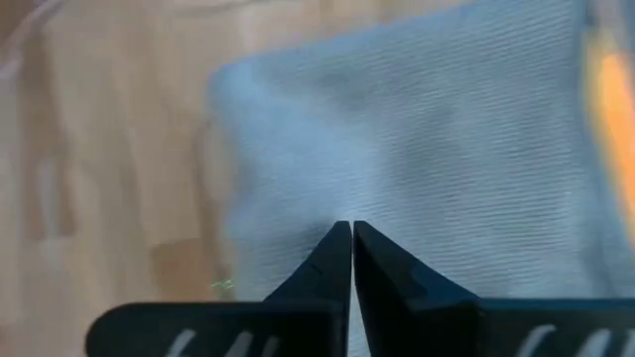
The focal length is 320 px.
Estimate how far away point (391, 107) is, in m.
0.199
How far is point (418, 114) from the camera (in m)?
0.195
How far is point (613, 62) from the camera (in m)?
0.183
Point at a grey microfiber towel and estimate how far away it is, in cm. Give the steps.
Position in the image: (417, 139)
Edge pixels: (236, 151), (598, 148)
Size in the image = √((598 − 236)² + (151 − 148)²) = 362 px
True size ≈ 21.5 cm
Distance from the camera = focal length × true size ÷ size in the image = 320 × 21.5 ÷ 362 = 19.0 cm
